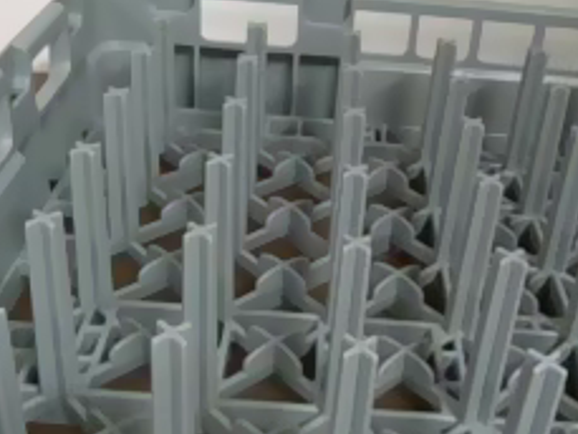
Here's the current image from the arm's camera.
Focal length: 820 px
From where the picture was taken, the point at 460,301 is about 36.1 cm away.
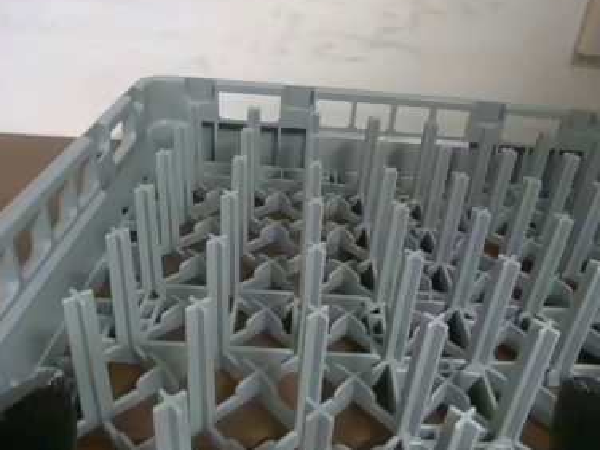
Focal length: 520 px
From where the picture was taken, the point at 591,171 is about 51.5 cm away.
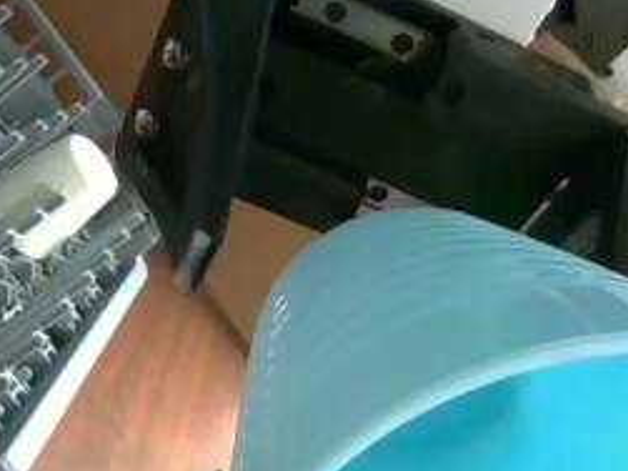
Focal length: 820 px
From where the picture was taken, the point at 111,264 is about 69.4 cm away.
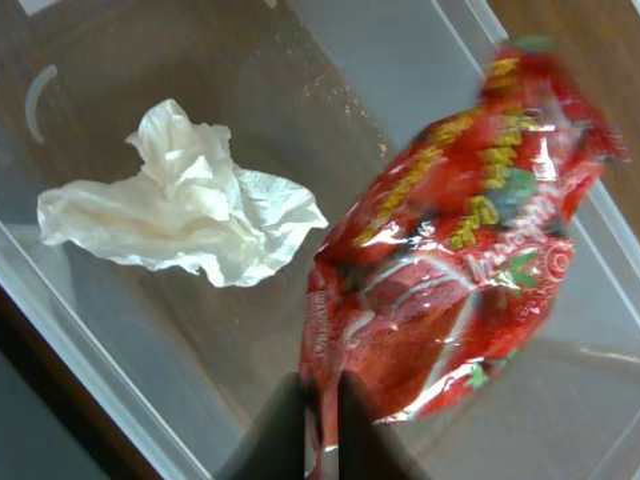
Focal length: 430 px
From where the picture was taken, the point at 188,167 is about 18.2 cm away.
